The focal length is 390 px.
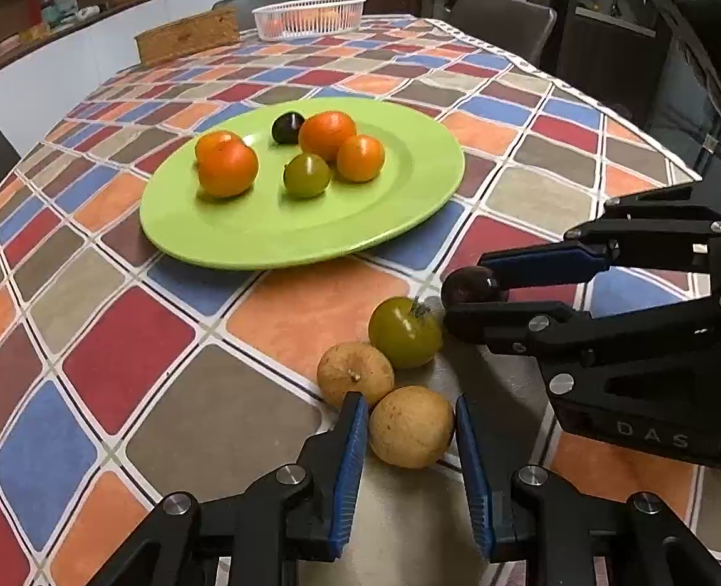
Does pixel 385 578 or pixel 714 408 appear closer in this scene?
pixel 714 408

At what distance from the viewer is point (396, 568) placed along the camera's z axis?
101 mm

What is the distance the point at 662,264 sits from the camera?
0.115 meters

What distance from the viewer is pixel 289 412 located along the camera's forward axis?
14.3cm

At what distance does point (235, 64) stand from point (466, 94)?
0.411 m

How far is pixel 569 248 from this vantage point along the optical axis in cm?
13.2

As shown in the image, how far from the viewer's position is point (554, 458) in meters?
0.121

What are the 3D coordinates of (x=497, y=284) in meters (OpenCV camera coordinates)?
(0.056, -0.004, 0.151)

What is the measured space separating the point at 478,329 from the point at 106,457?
0.549 feet

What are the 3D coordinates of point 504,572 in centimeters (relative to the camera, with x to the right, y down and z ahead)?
(4.4, 9.2, 9.5)

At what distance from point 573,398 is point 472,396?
0.195ft

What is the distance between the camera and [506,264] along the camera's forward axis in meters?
0.155

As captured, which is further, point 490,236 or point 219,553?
point 490,236

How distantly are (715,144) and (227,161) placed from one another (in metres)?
1.368

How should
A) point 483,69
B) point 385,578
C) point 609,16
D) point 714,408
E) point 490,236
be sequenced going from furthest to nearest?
1. point 609,16
2. point 483,69
3. point 490,236
4. point 385,578
5. point 714,408

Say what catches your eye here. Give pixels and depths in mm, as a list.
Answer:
- white basket (309, 15): 620 mm
- dark plum (469, 286): 153 mm
- green tomato (404, 333): 139 mm
- green plate (290, 231): 207 mm
- wicker box (187, 37): 693 mm

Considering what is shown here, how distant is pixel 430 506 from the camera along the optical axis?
115 mm

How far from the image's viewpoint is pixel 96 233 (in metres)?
0.240
